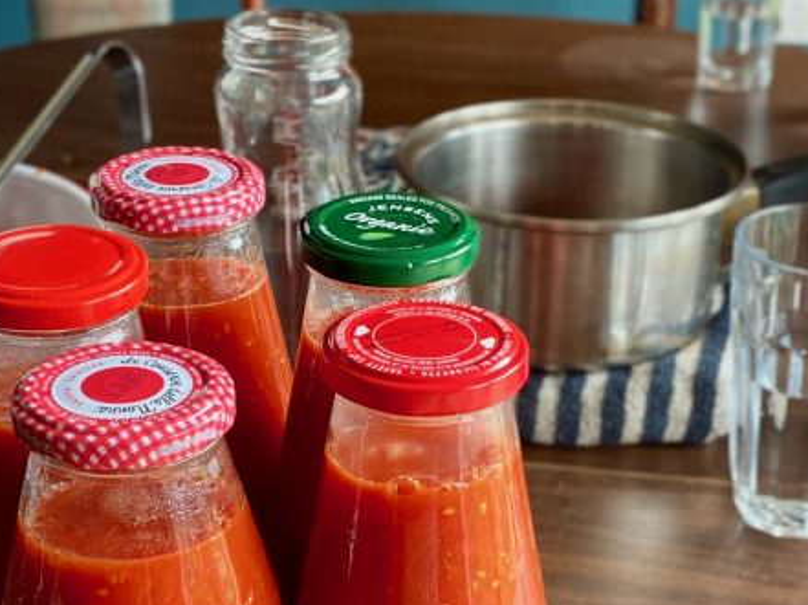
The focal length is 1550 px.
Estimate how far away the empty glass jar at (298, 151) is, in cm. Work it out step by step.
Edges: (286, 8), (292, 343)
Real span ≈ 19.4 cm
Apparent span = √((292 − 286)² + (343 − 8)²) = 335 px
Depth = focal length × real span / apparent span = 1550 × 19.4 / 335 = 89.8 cm
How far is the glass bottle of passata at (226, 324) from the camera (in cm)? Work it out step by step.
Edges: (120, 156), (270, 541)
Real span ≈ 15.2 cm
Apparent span = √((270 − 120)² + (541 − 156)²) = 413 px
Depth = focal length × real span / apparent span = 1550 × 15.2 / 413 = 57.0 cm
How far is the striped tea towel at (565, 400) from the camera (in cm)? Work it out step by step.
Edges: (359, 159), (725, 366)
Real span ≈ 25.1 cm
Apparent span = √((725 − 359)² + (366 − 159)²) = 420 px
Depth = focal length × real span / apparent span = 1550 × 25.1 / 420 = 92.6 cm
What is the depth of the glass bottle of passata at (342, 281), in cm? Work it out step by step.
Edges: (329, 200), (290, 595)
Real span ≈ 13.4 cm
Apparent span = √((329 − 290)² + (595 − 200)²) = 397 px
Depth = focal length × real span / apparent span = 1550 × 13.4 / 397 = 52.3 cm
